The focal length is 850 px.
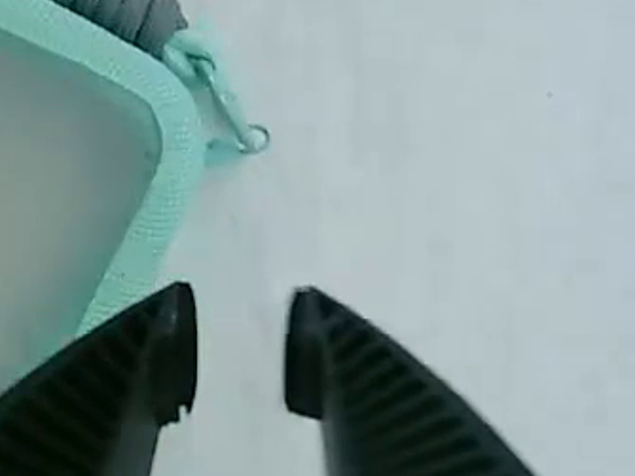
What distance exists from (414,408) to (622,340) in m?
0.146

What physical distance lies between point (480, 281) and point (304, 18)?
0.269 feet

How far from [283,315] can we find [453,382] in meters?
0.049

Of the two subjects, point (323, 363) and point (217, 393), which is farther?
point (217, 393)

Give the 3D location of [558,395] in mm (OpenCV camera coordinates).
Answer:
(64, 42, 234)

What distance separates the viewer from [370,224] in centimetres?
22.0

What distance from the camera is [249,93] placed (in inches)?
8.32

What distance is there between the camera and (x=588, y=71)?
0.752 feet

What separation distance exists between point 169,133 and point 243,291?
47mm

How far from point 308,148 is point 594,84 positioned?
79 mm

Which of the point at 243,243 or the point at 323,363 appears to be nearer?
the point at 323,363

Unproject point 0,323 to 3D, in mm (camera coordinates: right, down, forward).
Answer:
(-76, 21, 202)

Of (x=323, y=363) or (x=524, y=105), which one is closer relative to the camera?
(x=323, y=363)

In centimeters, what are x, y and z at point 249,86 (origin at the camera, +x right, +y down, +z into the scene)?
(-1.7, -3.8, 21.1)

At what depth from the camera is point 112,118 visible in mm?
201

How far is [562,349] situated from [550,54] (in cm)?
7.8

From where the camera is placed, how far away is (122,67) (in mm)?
186

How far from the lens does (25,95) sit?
19.9cm

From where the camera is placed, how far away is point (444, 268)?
0.225 meters

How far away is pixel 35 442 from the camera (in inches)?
3.87

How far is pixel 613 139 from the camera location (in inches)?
9.14
